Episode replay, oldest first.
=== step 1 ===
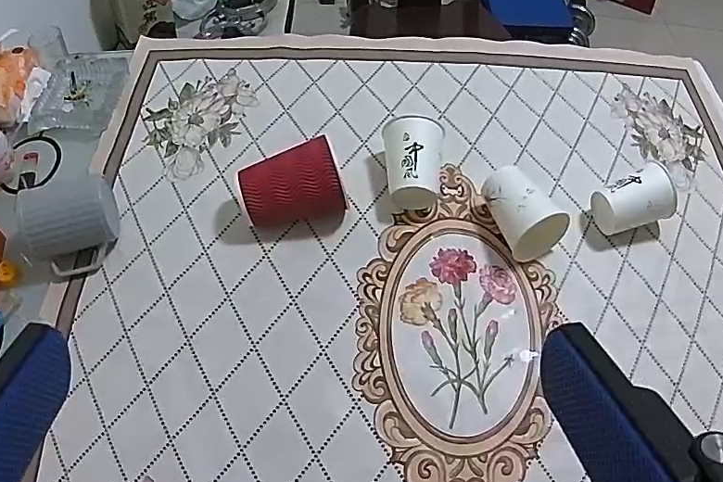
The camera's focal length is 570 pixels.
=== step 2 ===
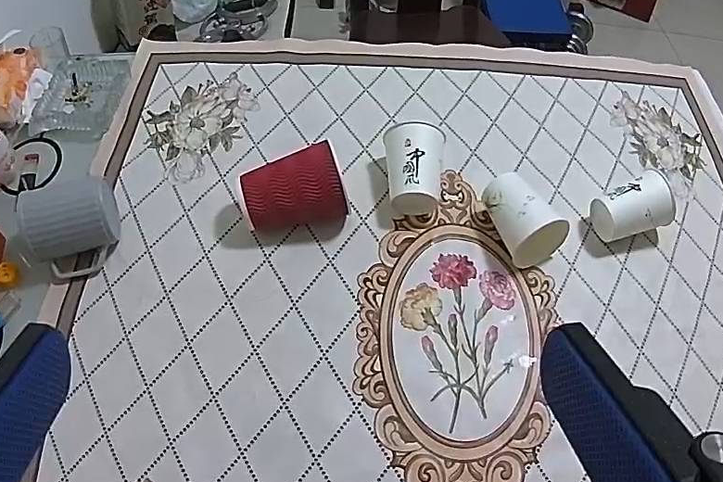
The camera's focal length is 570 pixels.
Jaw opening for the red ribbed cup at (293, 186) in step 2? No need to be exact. 11 cm, roughly.
